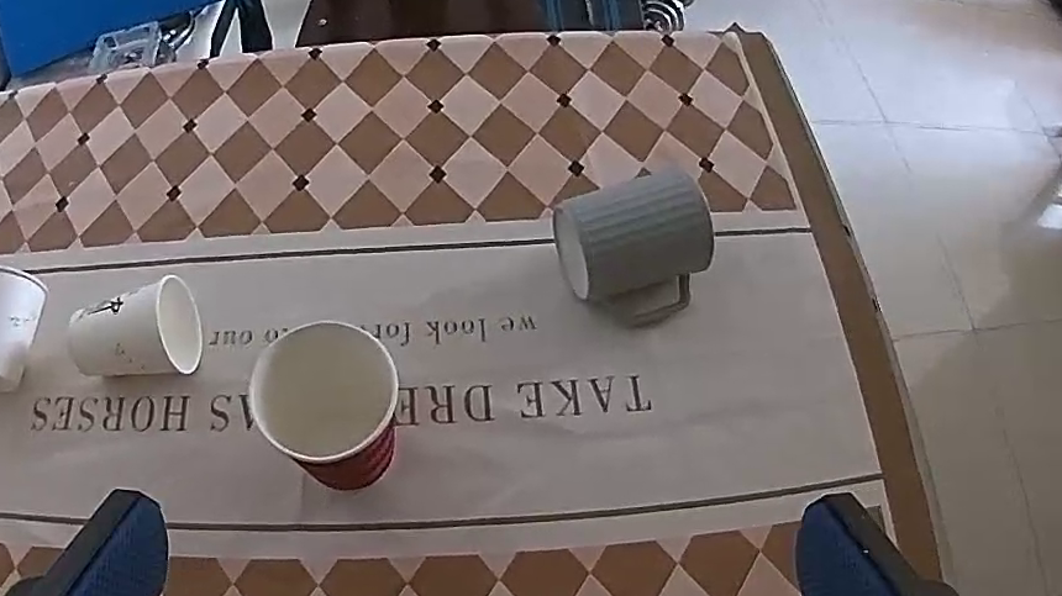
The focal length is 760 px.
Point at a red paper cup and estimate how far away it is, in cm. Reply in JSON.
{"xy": [324, 380], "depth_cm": 46.3}
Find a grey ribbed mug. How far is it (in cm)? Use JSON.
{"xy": [632, 241], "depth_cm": 53.5}
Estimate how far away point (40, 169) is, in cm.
67.9
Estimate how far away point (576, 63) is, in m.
0.737
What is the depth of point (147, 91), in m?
0.731
